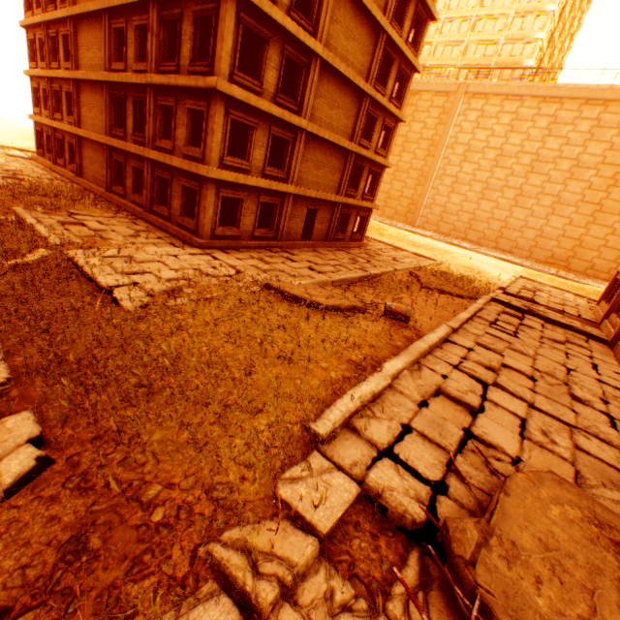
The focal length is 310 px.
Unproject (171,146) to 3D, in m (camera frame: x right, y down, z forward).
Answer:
(-6.45, -7.62, 14.48)

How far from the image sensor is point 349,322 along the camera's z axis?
8836mm

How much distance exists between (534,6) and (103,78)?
2201 inches

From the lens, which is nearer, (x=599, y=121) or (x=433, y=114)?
(x=599, y=121)

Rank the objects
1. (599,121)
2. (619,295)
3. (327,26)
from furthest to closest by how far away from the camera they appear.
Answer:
(599,121) → (619,295) → (327,26)

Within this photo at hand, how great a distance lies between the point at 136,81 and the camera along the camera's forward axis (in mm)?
14906

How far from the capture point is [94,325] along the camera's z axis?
7.14 metres

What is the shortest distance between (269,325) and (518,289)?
832 inches

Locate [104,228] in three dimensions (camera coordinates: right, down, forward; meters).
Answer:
(-9.03, -3.59, 13.60)

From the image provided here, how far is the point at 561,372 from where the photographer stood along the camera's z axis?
9.08 meters

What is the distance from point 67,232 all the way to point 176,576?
1345 centimetres

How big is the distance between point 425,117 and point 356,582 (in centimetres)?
5277

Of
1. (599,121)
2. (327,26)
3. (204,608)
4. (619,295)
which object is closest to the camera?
(204,608)

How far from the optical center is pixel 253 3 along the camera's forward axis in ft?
37.2

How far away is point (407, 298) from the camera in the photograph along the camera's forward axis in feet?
48.1

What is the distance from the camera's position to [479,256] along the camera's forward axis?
31094mm

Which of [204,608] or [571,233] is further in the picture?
[571,233]

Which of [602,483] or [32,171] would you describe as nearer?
[602,483]

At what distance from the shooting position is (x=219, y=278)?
33.7 ft

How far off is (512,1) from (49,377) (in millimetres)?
66495

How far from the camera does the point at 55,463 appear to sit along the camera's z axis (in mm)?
4152

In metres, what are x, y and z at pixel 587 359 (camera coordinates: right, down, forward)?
(9.89, 1.78, 11.05)

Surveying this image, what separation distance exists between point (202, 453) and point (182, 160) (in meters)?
13.4
